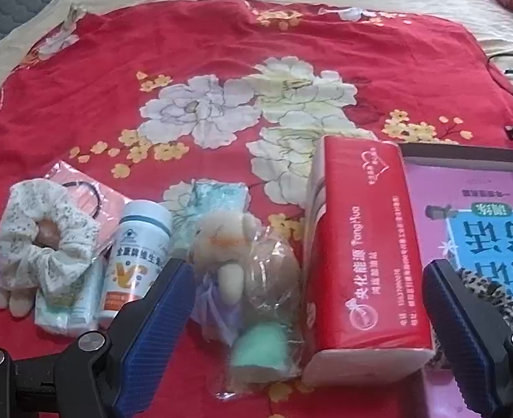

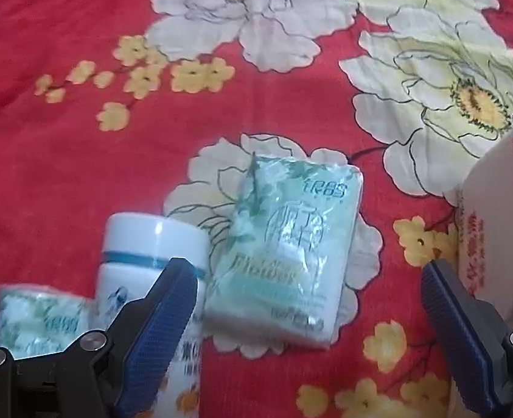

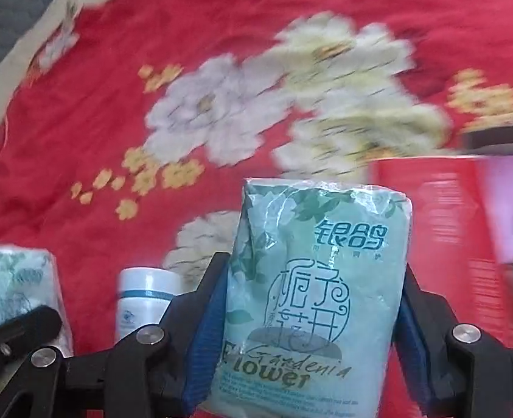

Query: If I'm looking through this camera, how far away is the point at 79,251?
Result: About 12.6 in.
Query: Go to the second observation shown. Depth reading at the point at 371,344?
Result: About 6.1 in from the camera.
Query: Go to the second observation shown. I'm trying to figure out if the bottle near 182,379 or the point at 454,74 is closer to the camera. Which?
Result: I'd say the bottle near 182,379.
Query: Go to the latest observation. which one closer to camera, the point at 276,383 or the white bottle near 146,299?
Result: The point at 276,383 is in front.
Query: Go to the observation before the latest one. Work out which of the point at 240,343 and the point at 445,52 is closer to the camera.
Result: The nearer one is the point at 240,343.
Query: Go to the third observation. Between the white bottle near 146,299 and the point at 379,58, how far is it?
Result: Around 12.1 in.
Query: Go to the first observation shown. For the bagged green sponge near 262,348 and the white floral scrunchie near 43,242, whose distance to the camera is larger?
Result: The white floral scrunchie is further away.
